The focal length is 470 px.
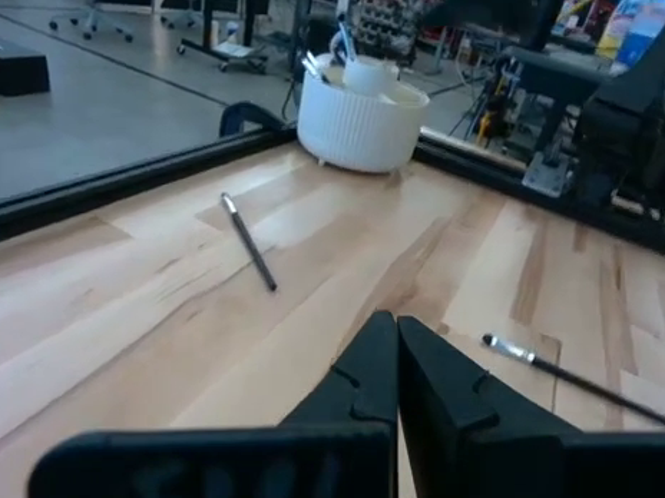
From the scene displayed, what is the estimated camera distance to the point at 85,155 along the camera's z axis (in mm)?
2305

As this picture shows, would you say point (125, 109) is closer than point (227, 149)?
No

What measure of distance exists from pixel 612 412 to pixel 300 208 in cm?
30.0

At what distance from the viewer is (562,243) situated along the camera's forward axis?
0.497m

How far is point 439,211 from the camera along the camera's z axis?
50.5 centimetres

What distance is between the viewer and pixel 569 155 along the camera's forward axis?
615mm

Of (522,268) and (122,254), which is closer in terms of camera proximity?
(122,254)

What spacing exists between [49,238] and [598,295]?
1.488 feet

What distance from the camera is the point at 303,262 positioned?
367 mm

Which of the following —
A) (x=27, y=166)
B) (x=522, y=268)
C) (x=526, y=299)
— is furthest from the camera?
(x=27, y=166)

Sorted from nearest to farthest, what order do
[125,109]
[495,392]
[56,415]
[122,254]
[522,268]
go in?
[495,392], [56,415], [122,254], [522,268], [125,109]

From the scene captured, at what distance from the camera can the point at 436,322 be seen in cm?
33.5

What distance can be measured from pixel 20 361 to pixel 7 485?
6.9 centimetres

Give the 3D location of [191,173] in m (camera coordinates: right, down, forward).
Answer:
(-0.135, -0.072, 0.455)

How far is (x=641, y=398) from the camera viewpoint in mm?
305

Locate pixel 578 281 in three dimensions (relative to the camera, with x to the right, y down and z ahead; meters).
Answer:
(0.237, 0.031, 0.433)

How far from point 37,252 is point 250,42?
4.603 meters

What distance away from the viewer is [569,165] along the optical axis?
0.621 m

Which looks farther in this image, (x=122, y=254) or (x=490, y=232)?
(x=490, y=232)

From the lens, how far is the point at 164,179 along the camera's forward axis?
0.428 metres

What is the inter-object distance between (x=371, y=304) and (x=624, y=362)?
19.7 centimetres

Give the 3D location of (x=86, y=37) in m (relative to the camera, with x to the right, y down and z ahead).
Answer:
(-2.130, -1.840, 4.144)

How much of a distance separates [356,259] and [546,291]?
176 millimetres
